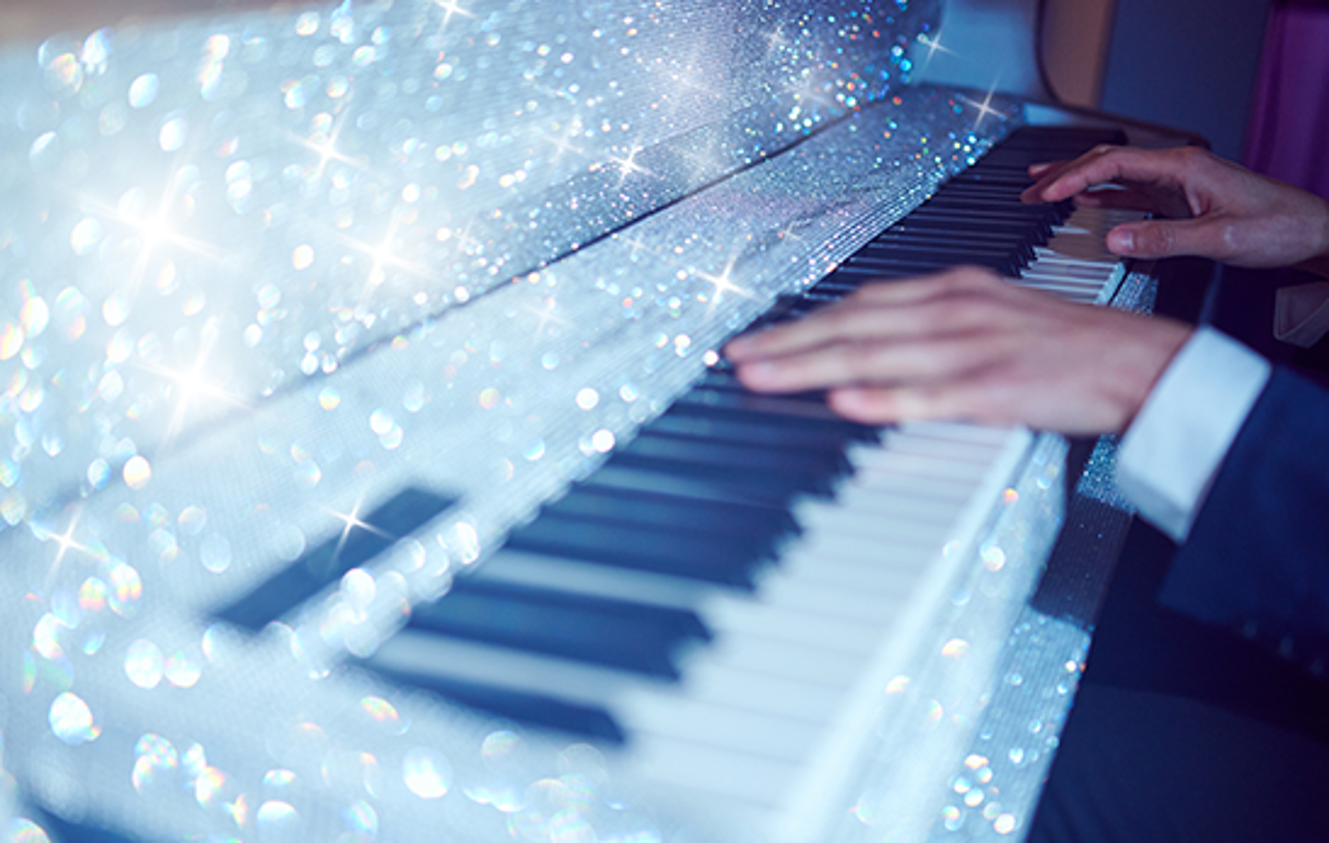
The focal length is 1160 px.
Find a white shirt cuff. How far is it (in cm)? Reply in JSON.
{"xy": [1189, 428], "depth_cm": 44.5}
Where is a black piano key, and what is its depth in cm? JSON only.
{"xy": [564, 625], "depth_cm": 34.6}
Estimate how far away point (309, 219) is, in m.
0.427
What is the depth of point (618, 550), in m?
0.372
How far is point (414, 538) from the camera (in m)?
0.371
